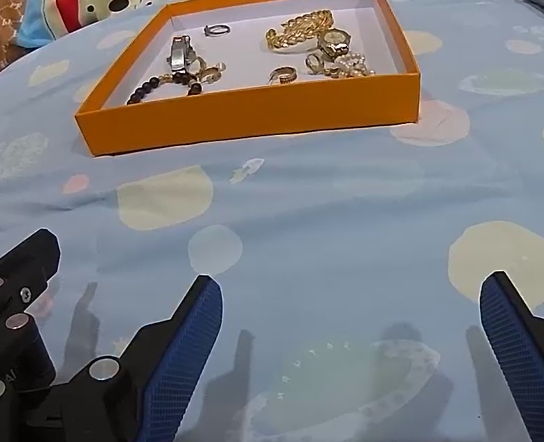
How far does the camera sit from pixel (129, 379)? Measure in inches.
around 3.1 in
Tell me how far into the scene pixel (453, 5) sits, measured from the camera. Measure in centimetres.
around 34.8 cm
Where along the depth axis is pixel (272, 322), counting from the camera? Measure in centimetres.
around 15.7 cm
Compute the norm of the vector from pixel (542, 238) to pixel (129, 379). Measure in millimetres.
around 163 mm
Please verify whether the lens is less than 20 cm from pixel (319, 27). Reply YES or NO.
NO
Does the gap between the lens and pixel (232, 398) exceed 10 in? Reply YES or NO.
NO
